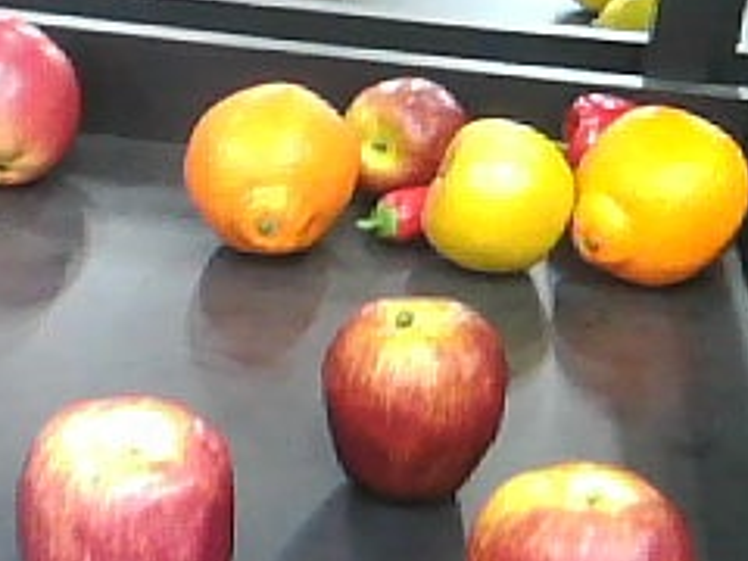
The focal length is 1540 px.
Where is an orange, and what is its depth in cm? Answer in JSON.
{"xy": [272, 160], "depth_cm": 82.4}
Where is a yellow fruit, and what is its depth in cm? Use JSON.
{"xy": [503, 194], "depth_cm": 82.0}
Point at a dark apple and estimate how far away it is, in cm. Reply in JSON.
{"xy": [419, 372], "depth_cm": 59.8}
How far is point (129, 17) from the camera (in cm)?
109.4
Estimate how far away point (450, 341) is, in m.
0.605
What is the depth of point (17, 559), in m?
0.586
